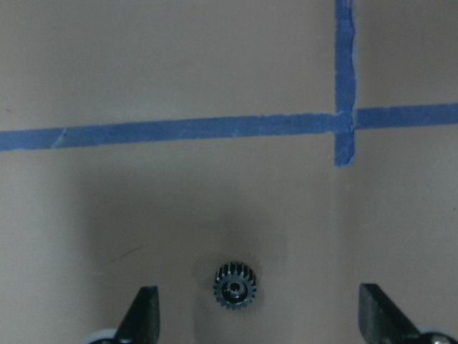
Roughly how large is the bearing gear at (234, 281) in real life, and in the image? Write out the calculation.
Physical span ≈ 2.2 cm
Edges: (234, 262), (234, 309)
Span in pixels = 309 - 262 = 47 px
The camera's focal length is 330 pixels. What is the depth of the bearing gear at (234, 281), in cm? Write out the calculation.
Distance = focal length × physical span / span in pixels = 330 × 2.2 / 47 = 15.4 cm
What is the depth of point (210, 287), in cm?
16.1
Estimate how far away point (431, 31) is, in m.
0.144
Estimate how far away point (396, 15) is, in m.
0.143
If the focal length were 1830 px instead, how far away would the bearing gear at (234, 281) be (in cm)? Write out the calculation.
Distance = focal length × physical span / span in pixels = 1830 × 2.2 / 47 = 85.7 cm
